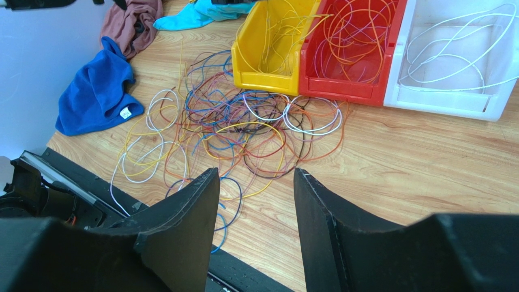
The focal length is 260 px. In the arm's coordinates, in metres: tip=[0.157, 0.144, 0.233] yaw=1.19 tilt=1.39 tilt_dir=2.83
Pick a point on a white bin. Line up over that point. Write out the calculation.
White bin: pixel (480, 104)
Going straight down, the gripper lands at: (318, 236)
Gap right in the picture ≈ 0.202 m
Gap up in the picture ≈ 0.125 m
Picture right, in the arm's axes = (cos(yaw), sin(yaw)) = (cos(1.19), sin(1.19)) = (0.372, 0.928)
Picture up, in the arm's axes = (-sin(yaw), cos(yaw)) = (-0.928, 0.372)
Move = gap right * picture right + gap up * picture up = 0.202 * (0.372, 0.928) + 0.125 * (-0.928, 0.372) = (-0.041, 0.234) m
Goal = tip + move = (0.157, 0.144) + (-0.041, 0.234) = (0.116, 0.378) m
Distance to move = sqrt((-0.041)^2 + 0.234^2) = 0.238 m
Lined up before moving (within 0.02 m)? 0.238 >= 0.02, so no
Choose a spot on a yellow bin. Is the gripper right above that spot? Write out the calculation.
Yellow bin: pixel (265, 50)
Going straight down, the gripper lands at: (318, 236)
Gap right in the picture ≈ -0.058 m
Gap up in the picture ≈ 0.332 m
Picture right, in the arm's axes = (cos(yaw), sin(yaw)) = (cos(1.19), sin(1.19)) = (0.372, 0.928)
Picture up, in the arm's axes = (-sin(yaw), cos(yaw)) = (-0.928, 0.372)
Move = gap right * picture right + gap up * picture up = -0.058 * (0.372, 0.928) + 0.332 * (-0.928, 0.372) = (-0.330, 0.070) m
Goal = tip + move = (0.157, 0.144) + (-0.330, 0.070) = (-0.173, 0.214) m
Distance to move = sqrt((-0.330)^2 + 0.070^2) = 0.337 m
Lined up (within 0.02 m)? 0.337 >= 0.02, so no
